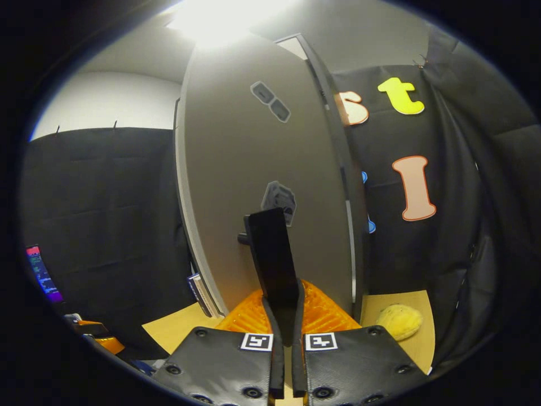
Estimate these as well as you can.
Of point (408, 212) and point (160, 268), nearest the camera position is point (408, 212).
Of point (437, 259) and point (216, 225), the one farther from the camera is point (437, 259).
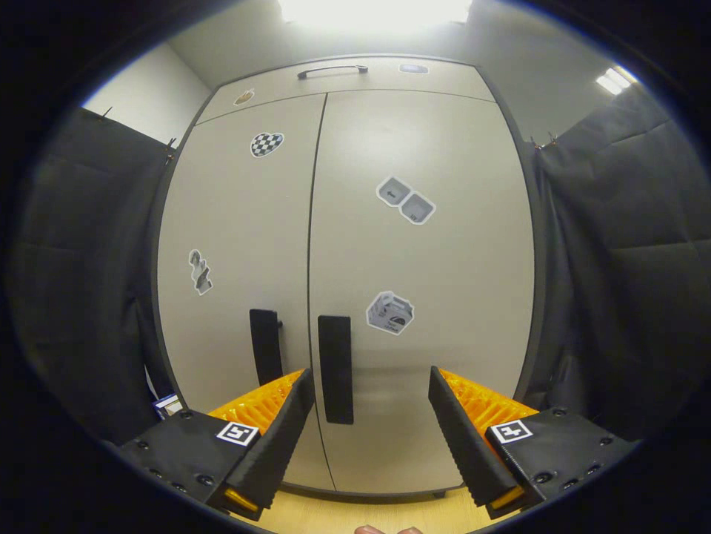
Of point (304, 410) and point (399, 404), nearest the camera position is point (304, 410).
